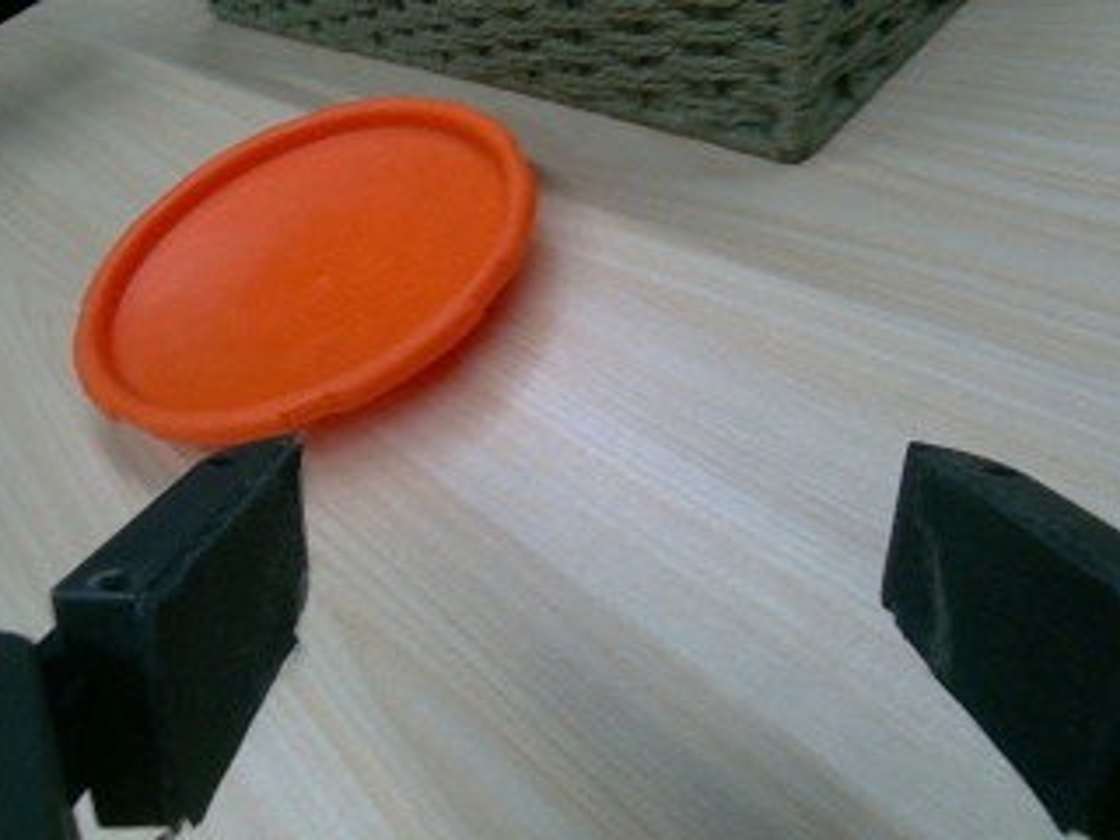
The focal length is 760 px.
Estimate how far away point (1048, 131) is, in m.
0.21
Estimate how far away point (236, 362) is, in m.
0.23
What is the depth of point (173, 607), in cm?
6.5
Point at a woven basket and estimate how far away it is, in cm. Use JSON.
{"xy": [747, 75], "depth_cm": 21.8}
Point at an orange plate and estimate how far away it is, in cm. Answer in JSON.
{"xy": [323, 257], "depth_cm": 25.4}
